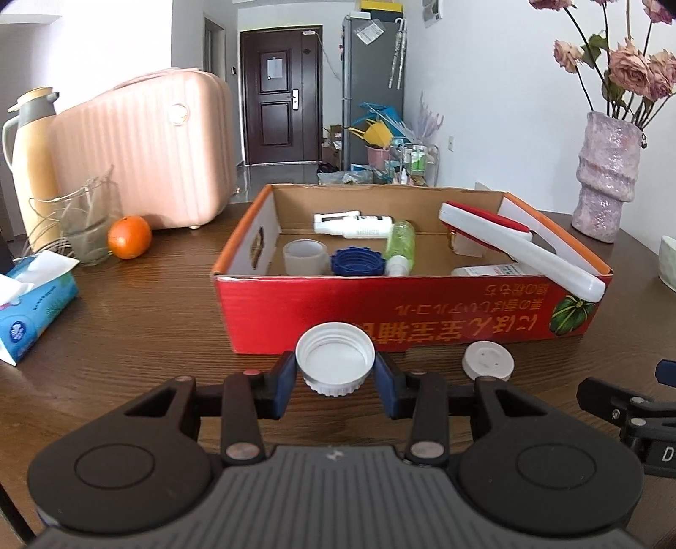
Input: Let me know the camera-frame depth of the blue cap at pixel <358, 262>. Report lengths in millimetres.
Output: 323 millimetres
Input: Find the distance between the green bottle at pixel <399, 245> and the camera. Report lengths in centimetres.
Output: 32.4 centimetres
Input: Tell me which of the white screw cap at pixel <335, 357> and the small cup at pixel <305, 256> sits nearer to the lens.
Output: The white screw cap
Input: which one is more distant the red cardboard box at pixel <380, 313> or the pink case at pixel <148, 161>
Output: The pink case
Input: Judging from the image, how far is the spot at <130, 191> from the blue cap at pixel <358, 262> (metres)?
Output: 0.349 metres
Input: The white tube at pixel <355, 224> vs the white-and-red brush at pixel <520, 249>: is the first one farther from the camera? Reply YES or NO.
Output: YES
